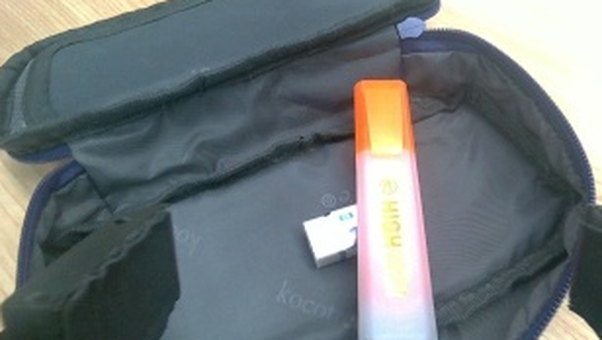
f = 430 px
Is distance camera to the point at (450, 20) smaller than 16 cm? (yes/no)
No
